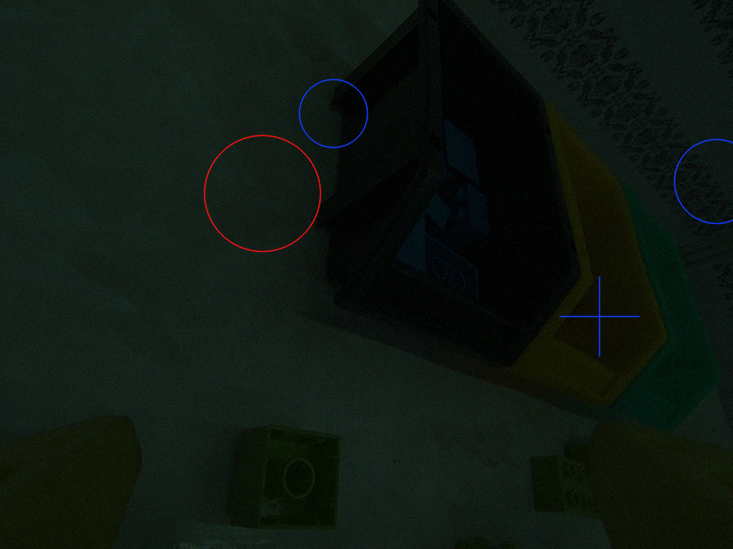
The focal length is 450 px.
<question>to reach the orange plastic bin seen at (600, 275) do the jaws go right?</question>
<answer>yep</answer>
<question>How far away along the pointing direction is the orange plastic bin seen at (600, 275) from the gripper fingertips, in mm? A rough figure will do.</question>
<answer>243 mm</answer>
